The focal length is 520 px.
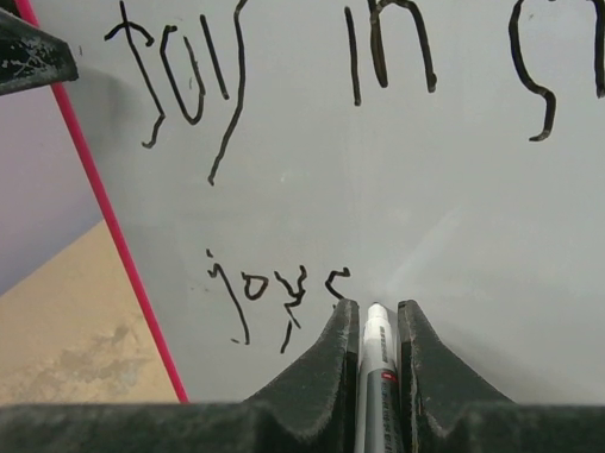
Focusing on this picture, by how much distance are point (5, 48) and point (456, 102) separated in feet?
0.495

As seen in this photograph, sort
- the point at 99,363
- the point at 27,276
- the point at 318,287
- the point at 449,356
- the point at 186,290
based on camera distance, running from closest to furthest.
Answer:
the point at 449,356 < the point at 318,287 < the point at 186,290 < the point at 99,363 < the point at 27,276

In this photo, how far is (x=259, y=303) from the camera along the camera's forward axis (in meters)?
0.240

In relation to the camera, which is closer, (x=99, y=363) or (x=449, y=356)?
(x=449, y=356)

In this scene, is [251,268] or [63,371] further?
[63,371]

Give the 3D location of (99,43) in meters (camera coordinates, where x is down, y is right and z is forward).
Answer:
(-0.071, -0.078, 0.221)

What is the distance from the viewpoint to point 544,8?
0.140m

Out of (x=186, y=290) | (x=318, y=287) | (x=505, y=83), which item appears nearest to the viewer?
(x=505, y=83)

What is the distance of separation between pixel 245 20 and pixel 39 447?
0.569 ft

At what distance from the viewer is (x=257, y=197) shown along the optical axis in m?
0.216

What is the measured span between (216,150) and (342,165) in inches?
2.16

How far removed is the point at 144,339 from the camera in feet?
1.470

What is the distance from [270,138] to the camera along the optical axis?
0.661ft

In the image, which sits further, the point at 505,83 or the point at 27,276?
the point at 27,276

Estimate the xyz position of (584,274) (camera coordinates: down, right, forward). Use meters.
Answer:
(0.016, 0.096, 0.163)

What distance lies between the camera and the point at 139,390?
408mm

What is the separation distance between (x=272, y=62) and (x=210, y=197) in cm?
6.6

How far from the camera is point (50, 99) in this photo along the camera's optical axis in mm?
581

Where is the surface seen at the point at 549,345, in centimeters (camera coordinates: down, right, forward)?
(4.4, 9.2, 17.9)

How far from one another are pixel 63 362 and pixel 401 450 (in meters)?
0.446

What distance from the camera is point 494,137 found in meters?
0.160

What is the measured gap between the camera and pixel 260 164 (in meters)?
0.208

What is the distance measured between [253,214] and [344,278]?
0.046 metres
